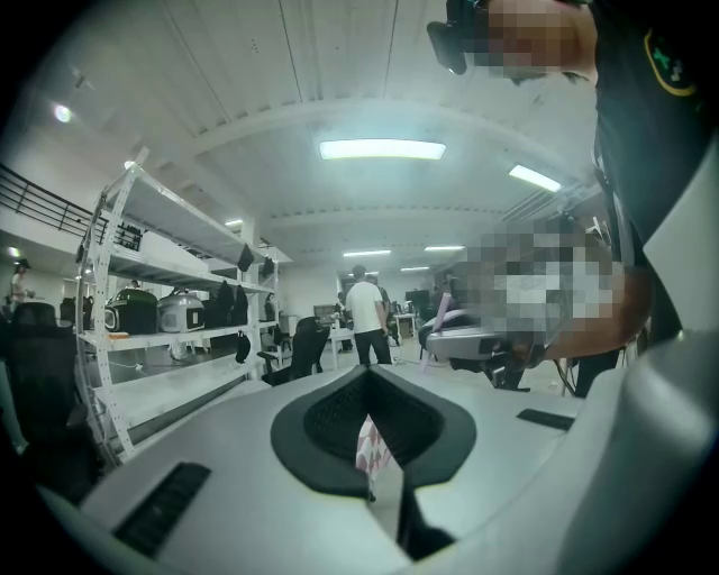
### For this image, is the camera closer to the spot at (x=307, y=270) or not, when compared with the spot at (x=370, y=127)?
no

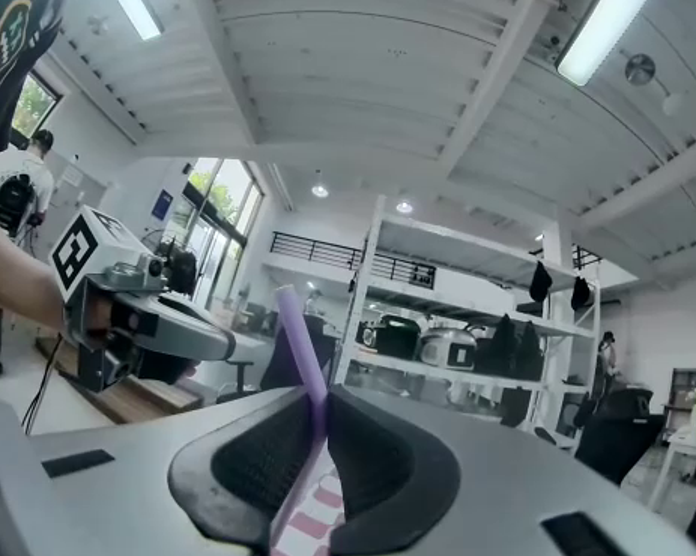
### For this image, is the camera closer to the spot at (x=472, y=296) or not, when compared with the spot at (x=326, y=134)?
no

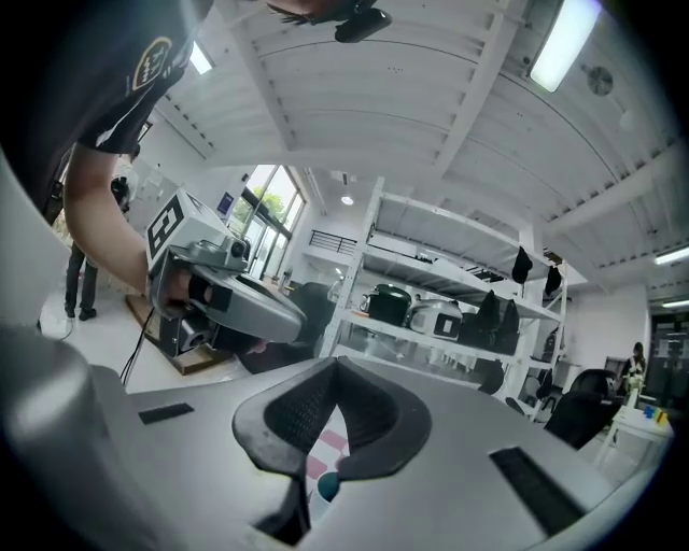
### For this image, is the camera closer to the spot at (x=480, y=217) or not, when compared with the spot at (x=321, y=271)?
yes

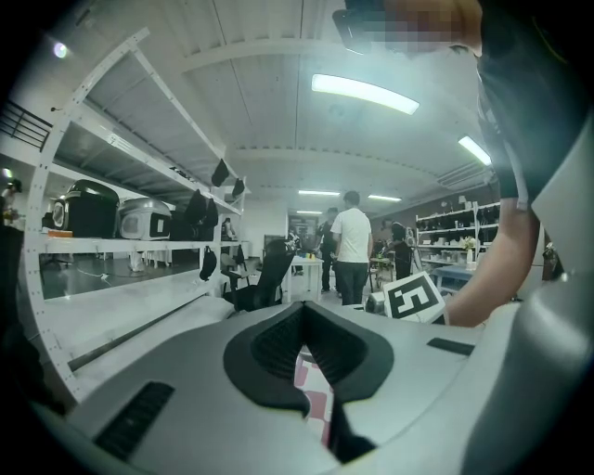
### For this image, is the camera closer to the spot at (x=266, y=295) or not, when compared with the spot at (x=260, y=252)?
yes

